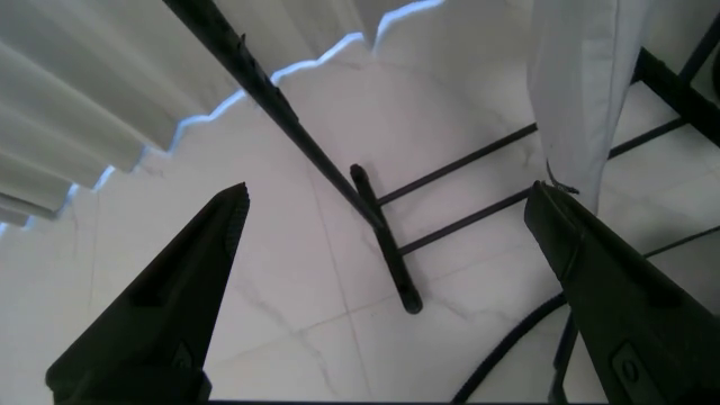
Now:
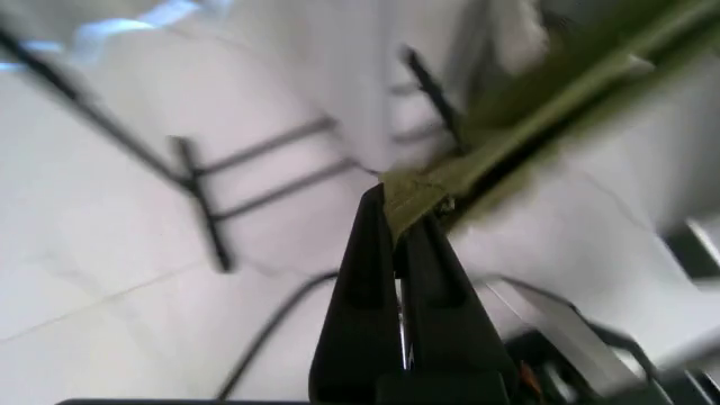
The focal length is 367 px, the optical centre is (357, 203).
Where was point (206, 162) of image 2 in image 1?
[377, 190]
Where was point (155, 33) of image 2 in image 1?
[320, 69]
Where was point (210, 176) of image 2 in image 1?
[385, 206]
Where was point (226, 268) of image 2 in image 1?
[408, 306]
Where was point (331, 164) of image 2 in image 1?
[522, 183]
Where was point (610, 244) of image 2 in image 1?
out of view
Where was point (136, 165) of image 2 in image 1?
[309, 197]
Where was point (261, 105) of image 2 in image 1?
[431, 124]
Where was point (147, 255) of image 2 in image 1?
[324, 290]
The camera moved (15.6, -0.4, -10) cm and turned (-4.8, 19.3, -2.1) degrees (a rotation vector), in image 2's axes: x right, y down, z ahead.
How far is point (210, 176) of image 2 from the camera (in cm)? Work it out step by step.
Match in image 1: (385, 206)
Lens distortion: small
Without the rotation = (385, 206) rotated by (4.8, -19.3, 2.1) degrees = (259, 173)
Shift in x = 259 - 210 = 49 px
Pixels from centre = 259 - 357 = -98 px
Depth = (focal length * move right - pixels from centre * move ahead) / shift = (367 * 15.6 - (-98) * (-10)) / 49 = (5725.2 - 980) / 49 = 4745.2 / 49 = 96.8 cm
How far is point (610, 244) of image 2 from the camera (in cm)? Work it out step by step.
Match in image 1: out of view, so can't triangulate
Estimated depth ~ 93.9 cm
